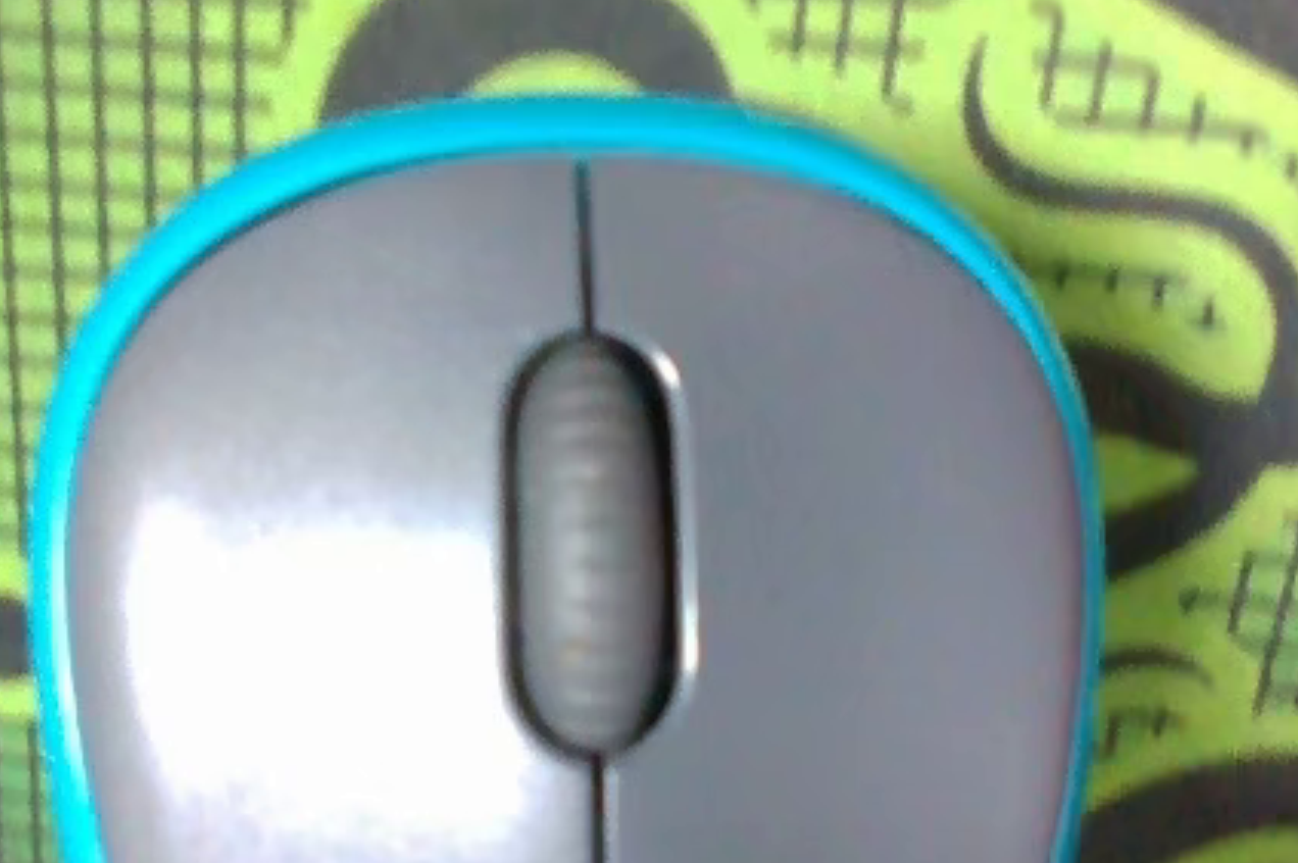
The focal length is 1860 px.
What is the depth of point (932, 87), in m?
0.137
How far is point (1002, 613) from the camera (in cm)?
9.7
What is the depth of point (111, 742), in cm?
9.6
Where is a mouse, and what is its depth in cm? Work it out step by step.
Pixel: (570, 552)
Endpoints: (38, 699), (1091, 699)
Size in the image = 1091 - 38 = 1053 px
Real size ≈ 5.6 cm
Distance = focal length * real size / size in the image = 1860 * 5.6 / 1053 = 9.9 cm
